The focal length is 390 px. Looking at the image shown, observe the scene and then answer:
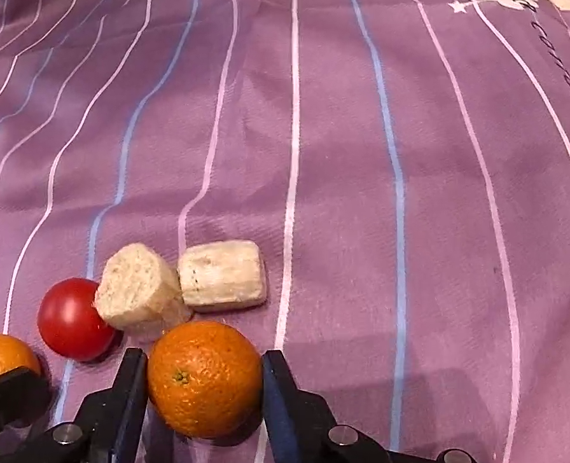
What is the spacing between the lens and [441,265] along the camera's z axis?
0.137 m

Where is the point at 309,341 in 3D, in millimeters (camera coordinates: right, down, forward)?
(9, 37, 129)

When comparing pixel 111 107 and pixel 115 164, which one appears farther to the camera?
pixel 111 107

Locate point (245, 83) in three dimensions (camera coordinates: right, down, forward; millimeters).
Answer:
(-18, -77, 193)

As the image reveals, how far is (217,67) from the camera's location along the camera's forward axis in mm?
204

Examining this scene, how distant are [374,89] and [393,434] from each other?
15.4 centimetres

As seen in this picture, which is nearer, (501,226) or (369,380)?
(369,380)

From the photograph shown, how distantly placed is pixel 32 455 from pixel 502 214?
17.3cm

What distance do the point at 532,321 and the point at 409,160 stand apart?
3.27 inches

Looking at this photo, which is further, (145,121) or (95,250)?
(145,121)

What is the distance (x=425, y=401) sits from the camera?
0.114 metres

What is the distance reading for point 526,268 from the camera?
0.129 metres

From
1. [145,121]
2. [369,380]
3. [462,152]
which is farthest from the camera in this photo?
[145,121]

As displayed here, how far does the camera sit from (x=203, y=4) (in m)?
0.255

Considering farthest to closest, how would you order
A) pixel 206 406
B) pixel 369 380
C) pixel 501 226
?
pixel 501 226 → pixel 369 380 → pixel 206 406

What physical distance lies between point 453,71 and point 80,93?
0.765 feet

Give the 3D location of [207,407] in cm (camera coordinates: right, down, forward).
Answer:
(-2.0, 4.7, 9.6)

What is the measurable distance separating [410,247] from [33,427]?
166 millimetres

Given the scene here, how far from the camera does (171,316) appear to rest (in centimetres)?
12.2

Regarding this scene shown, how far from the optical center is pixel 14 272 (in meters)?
0.158

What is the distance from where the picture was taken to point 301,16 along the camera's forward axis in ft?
0.743

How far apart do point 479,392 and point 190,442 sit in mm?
99

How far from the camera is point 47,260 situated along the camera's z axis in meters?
0.159
